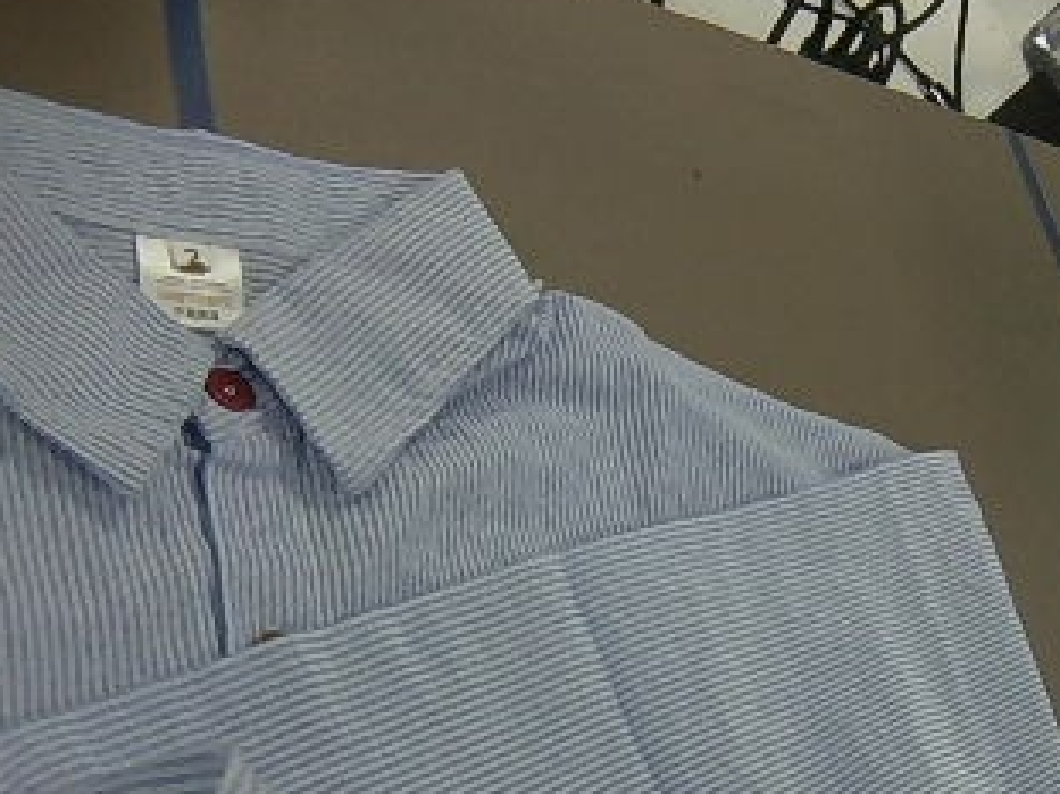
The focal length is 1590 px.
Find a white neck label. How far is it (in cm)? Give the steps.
Location: (189, 270)
Edge pixels: (137, 280), (242, 291)
Size in pixels = √((242 − 137)² + (291 − 280)²) = 106 px
Actual size ≈ 2.5 cm
Distance from the camera = focal length × actual size / size in pixels = 1590 × 2.5 / 106 = 37.5 cm
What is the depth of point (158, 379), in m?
0.367
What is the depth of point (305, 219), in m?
0.418
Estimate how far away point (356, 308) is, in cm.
40.8
